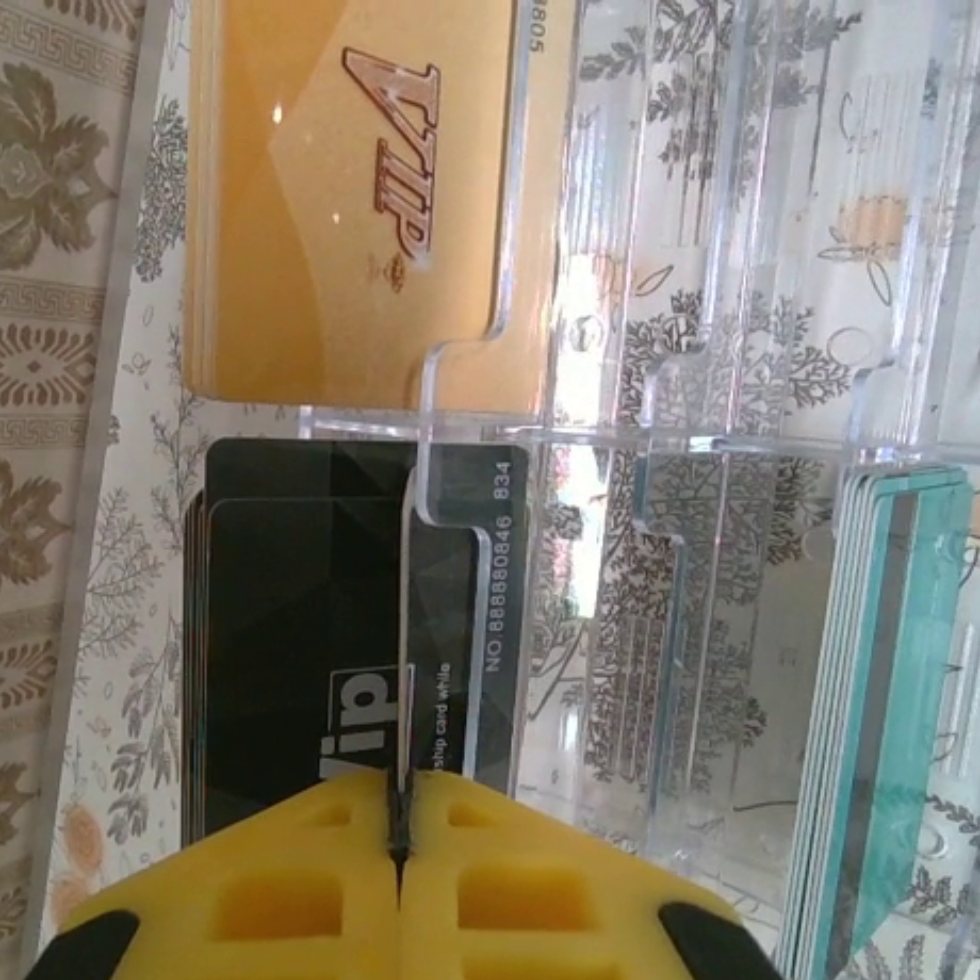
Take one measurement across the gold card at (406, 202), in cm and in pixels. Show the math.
True span ≈ 5.7 cm
Opposite edges: (188, 197), (556, 207)
Span in the image = sqrt((556 - 188)^2 + (207 - 197)^2) = 368 px
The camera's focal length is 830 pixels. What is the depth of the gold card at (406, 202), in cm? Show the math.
Distance = focal length * true span / span in the image = 830 * 5.7 / 368 = 12.9 cm
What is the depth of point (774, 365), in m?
0.18
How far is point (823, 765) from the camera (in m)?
0.13
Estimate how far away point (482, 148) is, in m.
0.13
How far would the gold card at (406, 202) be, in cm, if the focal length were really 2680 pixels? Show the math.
Distance = focal length * true span / span in the image = 2680 * 5.7 / 368 = 41.5 cm
